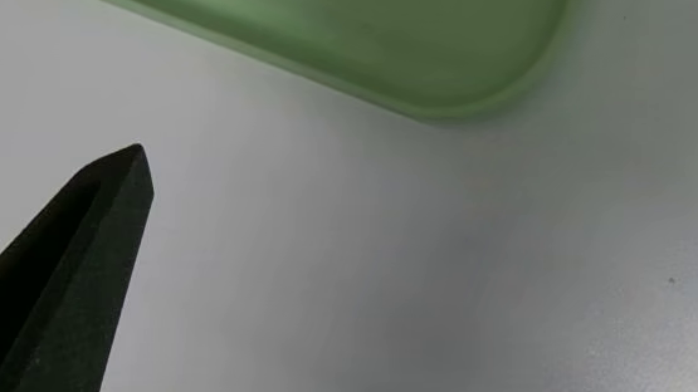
estimated depth of the spot at pixel (526, 294) = 22.2 cm.
range the spot at pixel (453, 155) to the spot at pixel (595, 54) = 4.6 cm.
range to the spot at pixel (112, 186) = 11.0 cm.
depth to the spot at pixel (453, 155) = 22.3 cm.
